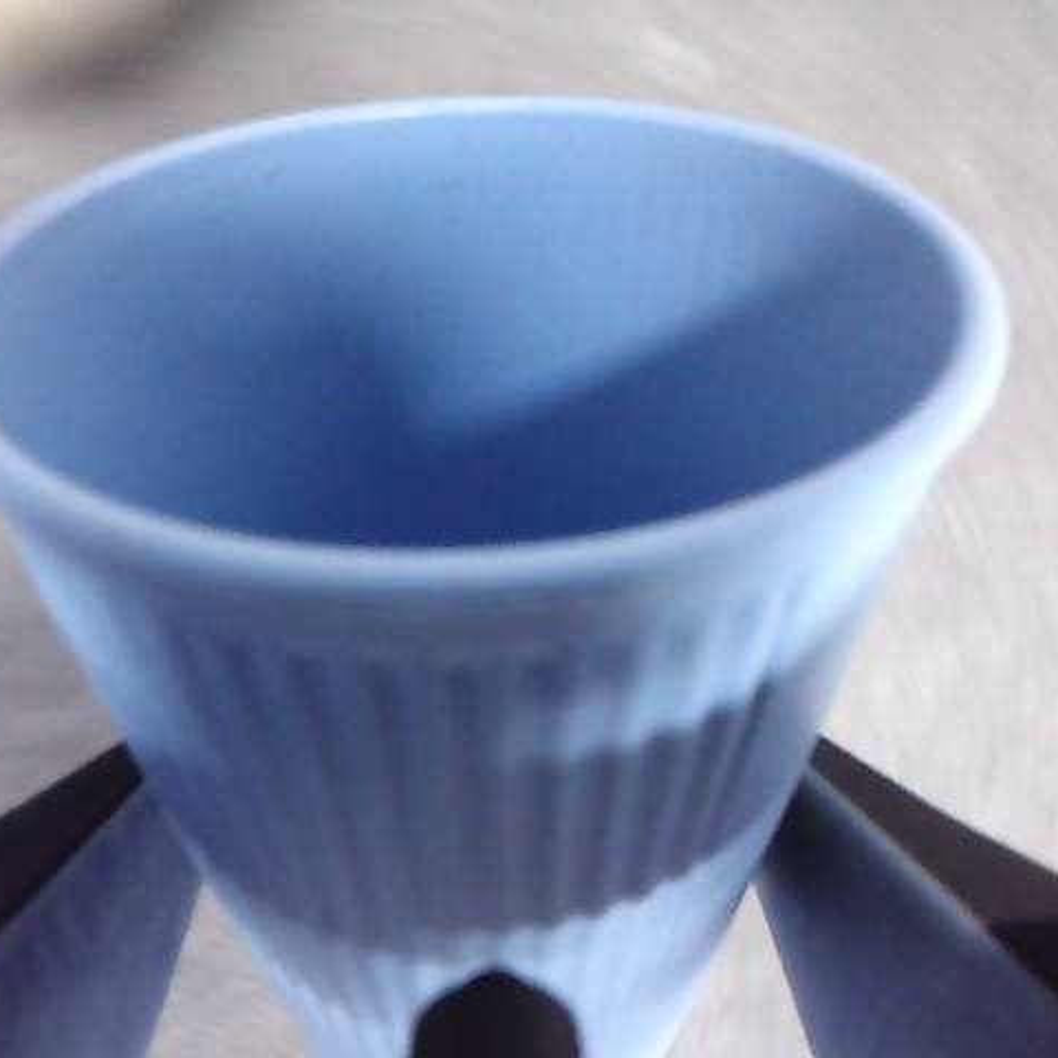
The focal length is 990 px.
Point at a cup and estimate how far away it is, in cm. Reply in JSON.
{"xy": [459, 461], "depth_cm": 12.9}
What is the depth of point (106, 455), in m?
0.094
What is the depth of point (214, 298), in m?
0.104
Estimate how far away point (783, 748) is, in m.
0.076
